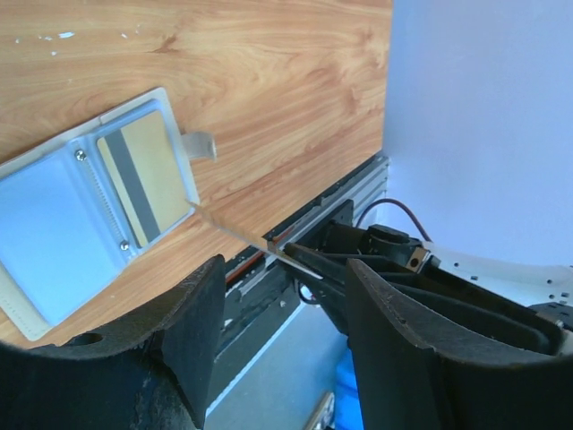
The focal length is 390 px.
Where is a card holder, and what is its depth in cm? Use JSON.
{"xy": [45, 223], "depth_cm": 21.9}
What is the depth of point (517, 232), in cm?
72.4
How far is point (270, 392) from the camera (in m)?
0.551
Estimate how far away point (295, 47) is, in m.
0.419
